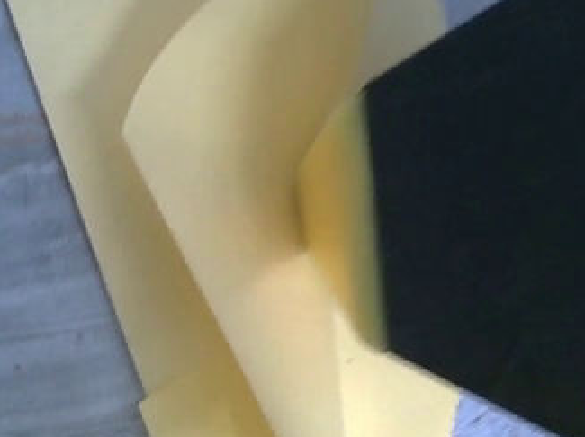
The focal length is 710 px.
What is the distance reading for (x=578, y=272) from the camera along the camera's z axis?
0.077 metres

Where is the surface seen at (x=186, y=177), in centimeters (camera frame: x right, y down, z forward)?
(-1.7, -0.7, 12.0)

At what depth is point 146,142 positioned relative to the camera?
0.116 meters

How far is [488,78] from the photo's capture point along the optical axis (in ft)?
0.269

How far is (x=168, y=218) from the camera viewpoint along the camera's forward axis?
0.117 metres

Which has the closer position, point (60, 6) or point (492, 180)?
point (492, 180)

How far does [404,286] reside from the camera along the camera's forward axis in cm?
9.4

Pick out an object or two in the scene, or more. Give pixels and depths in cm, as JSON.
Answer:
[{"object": "paper", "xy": [227, 168], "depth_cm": 12.4}]

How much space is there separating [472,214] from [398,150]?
0.043 feet

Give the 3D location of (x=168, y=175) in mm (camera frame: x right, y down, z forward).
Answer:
(-20, -7, 117)

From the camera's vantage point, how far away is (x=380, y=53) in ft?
0.489

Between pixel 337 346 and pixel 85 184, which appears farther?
pixel 337 346

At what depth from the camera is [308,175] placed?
12.1 cm

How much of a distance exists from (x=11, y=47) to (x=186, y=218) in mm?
36

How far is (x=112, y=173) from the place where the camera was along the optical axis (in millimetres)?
112

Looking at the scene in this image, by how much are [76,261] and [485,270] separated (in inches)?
2.35

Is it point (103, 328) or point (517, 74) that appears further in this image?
point (103, 328)
